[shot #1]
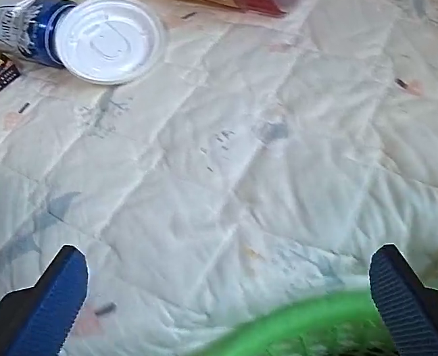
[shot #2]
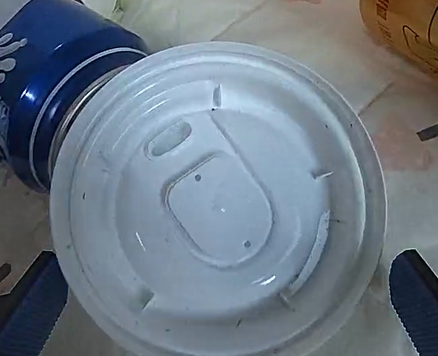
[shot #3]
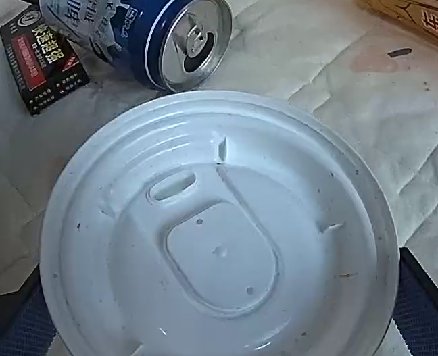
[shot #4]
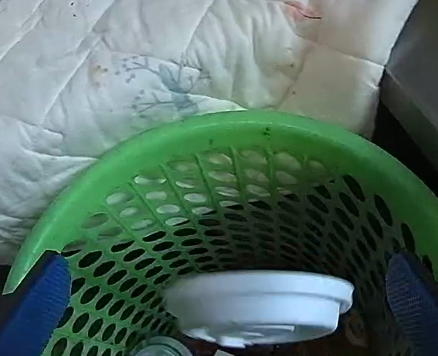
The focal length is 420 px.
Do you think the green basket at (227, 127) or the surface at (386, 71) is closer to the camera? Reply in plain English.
Of the green basket at (227, 127) and the surface at (386, 71), the shallower in depth is the surface at (386, 71).
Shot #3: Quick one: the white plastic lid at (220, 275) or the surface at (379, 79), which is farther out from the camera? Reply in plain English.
Measured from the camera, the farther of the surface at (379, 79) and the white plastic lid at (220, 275) is the surface at (379, 79).
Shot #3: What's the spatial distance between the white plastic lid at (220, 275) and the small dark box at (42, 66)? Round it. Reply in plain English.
As the crow flies, the white plastic lid at (220, 275) to the small dark box at (42, 66) is 20 cm.
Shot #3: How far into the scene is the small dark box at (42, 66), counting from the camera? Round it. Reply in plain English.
By my estimate, the small dark box at (42, 66) is 24 cm from the camera.
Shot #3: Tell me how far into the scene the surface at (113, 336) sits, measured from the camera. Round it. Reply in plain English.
In camera coordinates, the surface at (113, 336) has a depth of 10 cm.
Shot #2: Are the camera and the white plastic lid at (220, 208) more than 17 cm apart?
no
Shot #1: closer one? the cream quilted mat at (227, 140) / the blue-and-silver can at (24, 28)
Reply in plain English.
Of the cream quilted mat at (227, 140) and the blue-and-silver can at (24, 28), nearest the camera position is the cream quilted mat.
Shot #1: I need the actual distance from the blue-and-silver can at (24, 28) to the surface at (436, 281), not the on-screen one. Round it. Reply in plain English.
The direct distance between the blue-and-silver can at (24, 28) and the surface at (436, 281) works out to 39 cm.
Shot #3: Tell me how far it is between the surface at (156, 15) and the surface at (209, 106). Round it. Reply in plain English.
A straight line from the surface at (156, 15) to the surface at (209, 106) would be 9 cm long.
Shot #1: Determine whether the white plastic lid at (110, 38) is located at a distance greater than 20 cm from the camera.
yes
